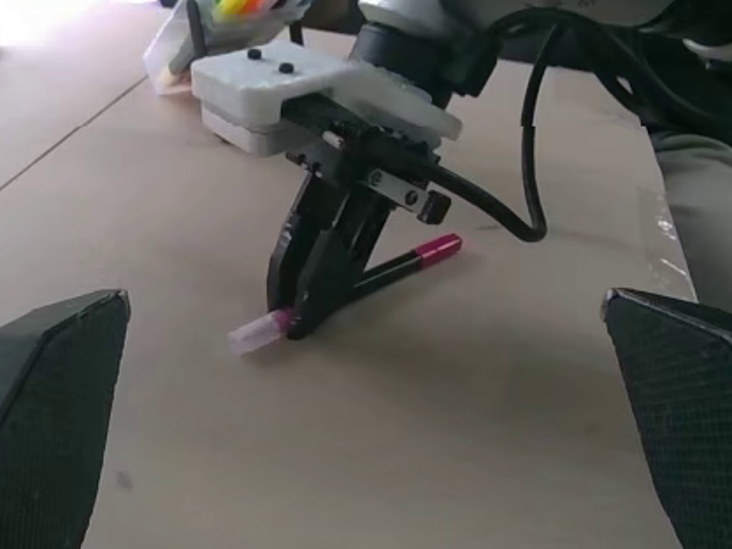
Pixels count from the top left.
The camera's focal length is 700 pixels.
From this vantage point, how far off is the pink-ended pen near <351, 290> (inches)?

13.1 in.

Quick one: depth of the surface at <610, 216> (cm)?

43.6 cm.

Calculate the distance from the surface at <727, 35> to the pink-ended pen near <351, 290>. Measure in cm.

18.6 cm.

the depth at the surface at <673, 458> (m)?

0.087 m.

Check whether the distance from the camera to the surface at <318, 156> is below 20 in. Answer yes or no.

Yes.

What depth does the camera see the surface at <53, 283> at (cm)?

32.9 cm.

